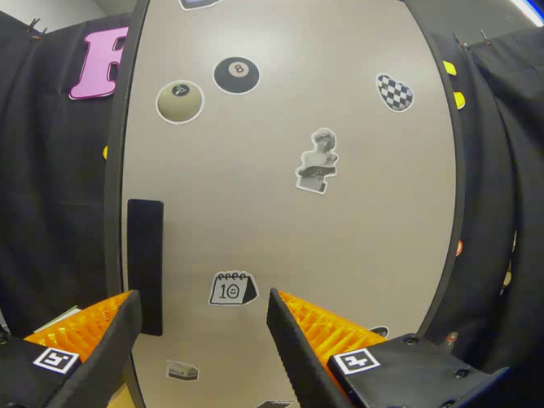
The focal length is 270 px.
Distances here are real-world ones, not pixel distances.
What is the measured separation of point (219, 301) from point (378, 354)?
0.638ft

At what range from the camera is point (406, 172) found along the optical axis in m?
0.255

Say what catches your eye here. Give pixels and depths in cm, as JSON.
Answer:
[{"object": "shoe cabinet", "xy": [287, 228], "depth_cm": 24.2}, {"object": "black vertical handle", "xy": [144, 265], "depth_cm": 21.1}]

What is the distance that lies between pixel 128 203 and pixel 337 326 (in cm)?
19.1

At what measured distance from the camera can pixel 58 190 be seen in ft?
1.969

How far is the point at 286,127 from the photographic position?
234 millimetres

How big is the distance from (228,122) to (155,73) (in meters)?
0.097

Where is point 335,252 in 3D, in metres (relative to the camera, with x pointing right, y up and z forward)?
(0.062, -0.054, 0.250)

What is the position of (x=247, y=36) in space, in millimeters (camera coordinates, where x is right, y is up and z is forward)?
(-15, 198, 225)

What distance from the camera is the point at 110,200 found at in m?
0.214

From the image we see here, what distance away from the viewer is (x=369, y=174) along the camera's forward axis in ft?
0.815

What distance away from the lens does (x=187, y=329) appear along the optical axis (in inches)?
9.48

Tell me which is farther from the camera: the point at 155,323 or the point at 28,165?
the point at 28,165

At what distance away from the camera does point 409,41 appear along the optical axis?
252 millimetres

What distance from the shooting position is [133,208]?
20.5 cm

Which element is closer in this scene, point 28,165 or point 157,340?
point 157,340

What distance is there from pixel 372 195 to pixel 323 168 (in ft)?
0.195
